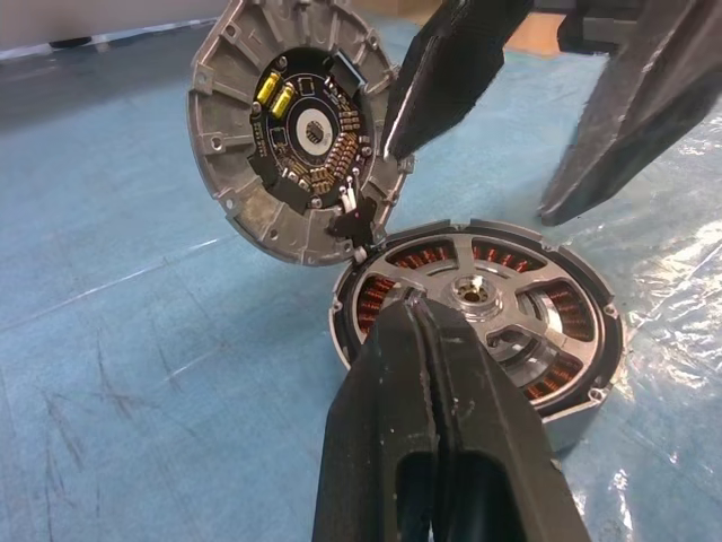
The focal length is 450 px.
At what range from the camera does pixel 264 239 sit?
5.33 inches

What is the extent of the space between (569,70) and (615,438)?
0.348m

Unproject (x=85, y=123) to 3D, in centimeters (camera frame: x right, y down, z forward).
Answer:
(-22.7, -12.5, 35.9)

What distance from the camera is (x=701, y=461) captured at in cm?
13.8

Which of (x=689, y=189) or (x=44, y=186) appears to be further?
(x=44, y=186)

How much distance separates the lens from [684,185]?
24.8cm

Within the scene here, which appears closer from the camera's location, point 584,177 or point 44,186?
point 584,177

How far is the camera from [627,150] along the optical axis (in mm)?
77

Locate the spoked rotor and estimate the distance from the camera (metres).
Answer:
[478,298], 0.150 metres

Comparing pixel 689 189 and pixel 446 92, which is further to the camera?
pixel 689 189

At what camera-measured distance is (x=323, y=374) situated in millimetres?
169

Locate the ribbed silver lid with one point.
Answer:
(296, 130)

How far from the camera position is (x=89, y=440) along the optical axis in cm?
15.4

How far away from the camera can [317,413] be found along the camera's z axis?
15.7 cm

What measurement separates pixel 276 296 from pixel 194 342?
0.131 ft

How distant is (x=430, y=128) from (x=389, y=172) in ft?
0.183

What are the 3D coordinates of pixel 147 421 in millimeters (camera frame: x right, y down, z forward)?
(-77, 52, 158)

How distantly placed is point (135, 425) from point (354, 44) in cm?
15.6

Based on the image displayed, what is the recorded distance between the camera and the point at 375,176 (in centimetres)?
17.0
